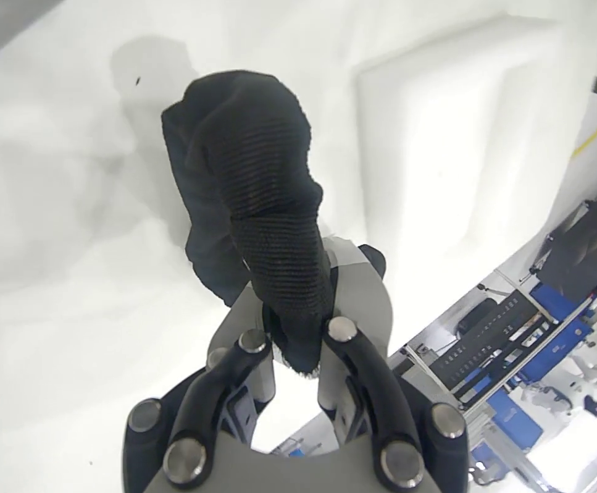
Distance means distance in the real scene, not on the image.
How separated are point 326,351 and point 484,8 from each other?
281mm

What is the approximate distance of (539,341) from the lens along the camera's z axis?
253.5 cm

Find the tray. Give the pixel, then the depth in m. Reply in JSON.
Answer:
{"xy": [442, 134], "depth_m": 0.253}

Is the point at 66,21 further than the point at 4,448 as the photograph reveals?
No

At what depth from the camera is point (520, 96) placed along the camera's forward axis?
10.19 inches

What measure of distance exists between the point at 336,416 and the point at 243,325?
4.1cm

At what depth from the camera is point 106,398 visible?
0.238 m

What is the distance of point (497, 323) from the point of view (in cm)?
271.9

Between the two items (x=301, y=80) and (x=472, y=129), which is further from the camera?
(x=472, y=129)

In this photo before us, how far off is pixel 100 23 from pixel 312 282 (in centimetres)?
14.4

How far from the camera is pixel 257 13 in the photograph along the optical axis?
0.152 m

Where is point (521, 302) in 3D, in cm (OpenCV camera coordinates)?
(203.5, 50.8, 267.2)

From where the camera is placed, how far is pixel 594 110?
6.918 feet

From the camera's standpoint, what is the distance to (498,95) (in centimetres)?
26.4

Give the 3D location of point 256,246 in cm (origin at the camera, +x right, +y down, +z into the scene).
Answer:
(-1.2, 0.0, 8.6)

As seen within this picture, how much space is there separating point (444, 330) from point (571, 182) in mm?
1975

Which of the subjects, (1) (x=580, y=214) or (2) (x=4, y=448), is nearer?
(2) (x=4, y=448)

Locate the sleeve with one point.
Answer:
(250, 184)

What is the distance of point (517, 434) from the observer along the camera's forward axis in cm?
304.7
